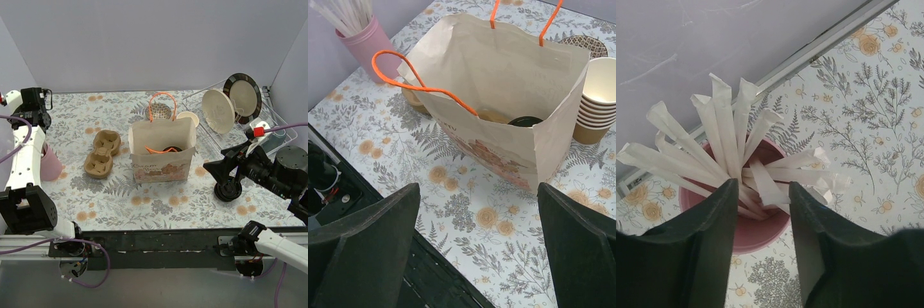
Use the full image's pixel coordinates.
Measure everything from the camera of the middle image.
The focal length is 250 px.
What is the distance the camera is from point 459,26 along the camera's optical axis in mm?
365

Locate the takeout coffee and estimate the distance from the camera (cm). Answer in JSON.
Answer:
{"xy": [525, 121], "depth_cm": 42.3}

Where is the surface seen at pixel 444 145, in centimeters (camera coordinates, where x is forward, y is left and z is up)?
(59.0, 3.8, 1.8)

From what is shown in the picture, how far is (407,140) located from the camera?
625mm

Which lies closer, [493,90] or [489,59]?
[489,59]

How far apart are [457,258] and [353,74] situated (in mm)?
632

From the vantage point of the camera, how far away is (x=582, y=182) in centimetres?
47.0

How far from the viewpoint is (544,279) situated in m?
0.415

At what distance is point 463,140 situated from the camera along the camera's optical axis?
390mm

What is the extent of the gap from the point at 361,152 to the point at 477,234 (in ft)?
1.181

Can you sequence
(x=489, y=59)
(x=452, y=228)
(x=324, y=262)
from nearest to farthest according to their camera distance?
1. (x=324, y=262)
2. (x=489, y=59)
3. (x=452, y=228)

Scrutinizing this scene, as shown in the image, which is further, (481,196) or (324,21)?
(324,21)

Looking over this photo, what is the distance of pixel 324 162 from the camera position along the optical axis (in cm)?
56.2

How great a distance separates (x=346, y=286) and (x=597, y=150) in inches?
20.48

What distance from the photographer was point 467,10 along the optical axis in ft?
2.623

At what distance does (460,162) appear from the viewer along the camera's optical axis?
0.560m

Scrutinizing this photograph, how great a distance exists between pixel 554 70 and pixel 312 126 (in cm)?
68.1

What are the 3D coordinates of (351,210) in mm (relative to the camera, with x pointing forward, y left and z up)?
(578, 247, -126)
